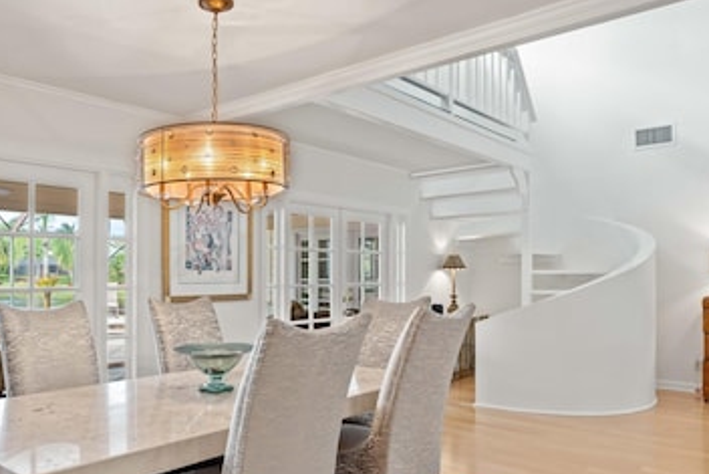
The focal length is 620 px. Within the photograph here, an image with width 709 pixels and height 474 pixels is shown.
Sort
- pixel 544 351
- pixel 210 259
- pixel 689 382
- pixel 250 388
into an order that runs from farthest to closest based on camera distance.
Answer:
pixel 689 382, pixel 544 351, pixel 210 259, pixel 250 388

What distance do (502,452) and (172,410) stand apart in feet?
8.61

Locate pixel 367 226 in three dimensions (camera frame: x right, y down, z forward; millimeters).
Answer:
(95, -84, 6046)

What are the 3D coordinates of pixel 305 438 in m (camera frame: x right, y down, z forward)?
(-0.14, 0.57, 1.71)

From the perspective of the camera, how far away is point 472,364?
6983 mm

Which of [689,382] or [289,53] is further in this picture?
[689,382]

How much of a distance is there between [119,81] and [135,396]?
1.88 metres

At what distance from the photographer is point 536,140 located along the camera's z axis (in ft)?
23.8

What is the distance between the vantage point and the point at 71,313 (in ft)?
9.06

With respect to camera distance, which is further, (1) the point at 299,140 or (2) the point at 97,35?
(1) the point at 299,140

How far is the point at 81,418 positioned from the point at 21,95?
7.07 ft

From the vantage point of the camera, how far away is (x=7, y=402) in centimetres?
213

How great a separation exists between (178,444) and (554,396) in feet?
13.6

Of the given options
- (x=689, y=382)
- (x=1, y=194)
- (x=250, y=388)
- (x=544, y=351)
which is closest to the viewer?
(x=250, y=388)

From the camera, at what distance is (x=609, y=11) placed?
2684mm

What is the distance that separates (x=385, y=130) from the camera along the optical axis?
4800mm

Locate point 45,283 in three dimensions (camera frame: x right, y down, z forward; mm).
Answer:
(-1787, 265, 3352)

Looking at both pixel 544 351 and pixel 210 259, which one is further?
pixel 544 351

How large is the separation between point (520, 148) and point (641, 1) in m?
3.55

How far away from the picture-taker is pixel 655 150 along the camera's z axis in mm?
6524

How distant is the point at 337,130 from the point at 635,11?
8.04 feet

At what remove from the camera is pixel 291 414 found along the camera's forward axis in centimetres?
164

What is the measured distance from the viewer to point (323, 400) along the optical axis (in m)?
1.75
